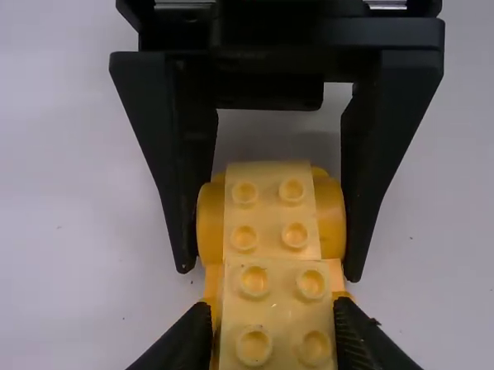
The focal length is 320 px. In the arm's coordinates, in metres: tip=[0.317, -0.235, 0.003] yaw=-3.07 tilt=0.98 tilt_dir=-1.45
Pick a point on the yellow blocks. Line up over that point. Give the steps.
Yellow blocks: at (282, 314)
Going straight down, the gripper lands at: (273, 318)
Error right in the image ≈ 0.003 m
Error up in the image ≈ 0.000 m
Image right, in the arm's axes = (cos(yaw), sin(yaw)) = (cos(-3.07), sin(-3.07)) = (-0.997, -0.072)
Image up, in the arm's axes = (-sin(yaw), cos(yaw)) = (0.072, -0.997)
Move = error right · image right + error up · image up = 0.003 · (-0.997, -0.072) + 0.000 · (0.072, -0.997) = (-0.003, 0.000) m
Goal = tip + move = (0.317, -0.235) + (-0.003, 0.000) = (0.314, -0.235) m
Distance to move = √((-0.003)² + 0.000²) = 0.003 m
Lined up to begin with (within 0.02 m)? 0.003 < 0.02, so yes
